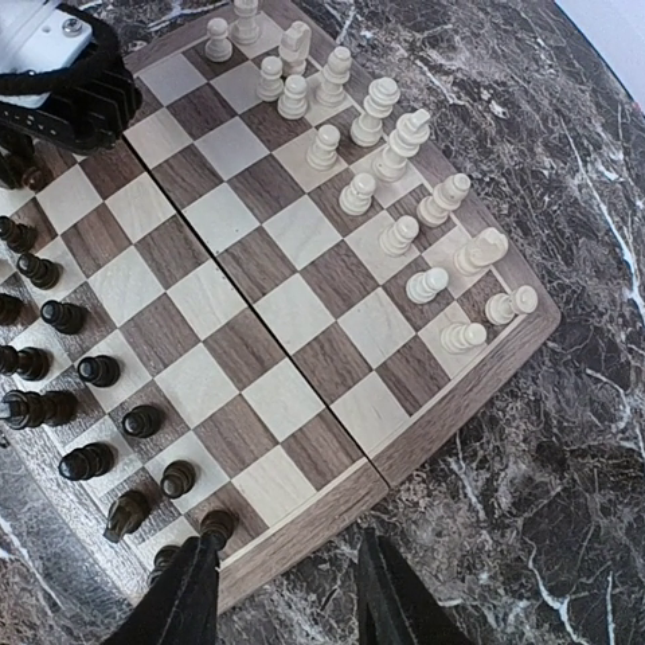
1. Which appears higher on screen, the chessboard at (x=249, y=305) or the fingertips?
the chessboard at (x=249, y=305)
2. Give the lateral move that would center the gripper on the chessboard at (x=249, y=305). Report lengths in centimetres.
left: 1.9 cm
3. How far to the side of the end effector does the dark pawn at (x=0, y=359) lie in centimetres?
left: 11.9 cm
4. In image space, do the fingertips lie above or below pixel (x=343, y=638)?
above
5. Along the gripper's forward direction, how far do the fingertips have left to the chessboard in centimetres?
approx. 14.4 cm
